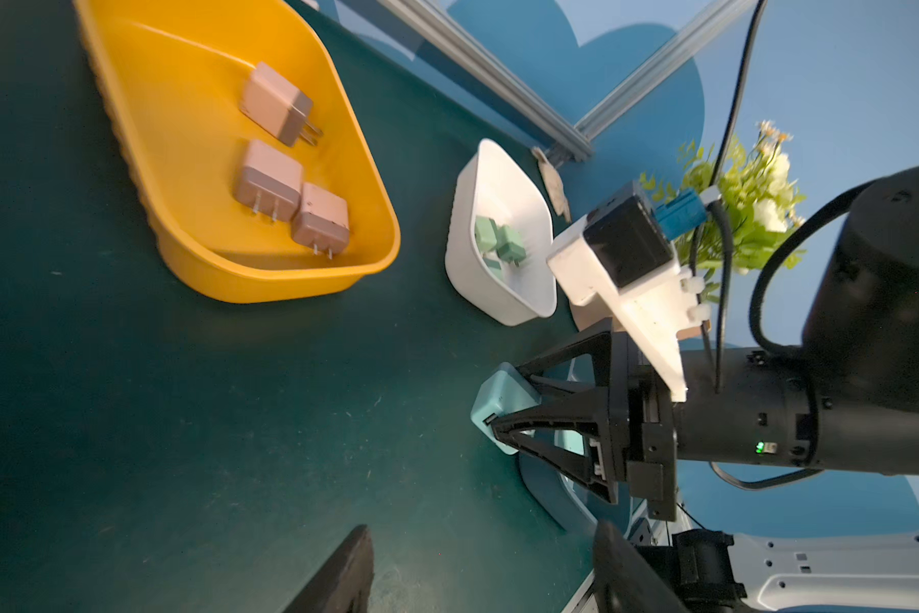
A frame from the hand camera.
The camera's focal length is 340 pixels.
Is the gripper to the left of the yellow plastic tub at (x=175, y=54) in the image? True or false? false
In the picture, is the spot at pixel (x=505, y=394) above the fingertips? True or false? true
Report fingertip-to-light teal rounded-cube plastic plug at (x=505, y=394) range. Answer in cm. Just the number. 12.2
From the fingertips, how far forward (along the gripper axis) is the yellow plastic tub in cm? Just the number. 26.2
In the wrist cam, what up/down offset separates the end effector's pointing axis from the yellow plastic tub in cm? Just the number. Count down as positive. -14.2
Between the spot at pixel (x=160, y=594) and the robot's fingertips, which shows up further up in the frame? the robot's fingertips
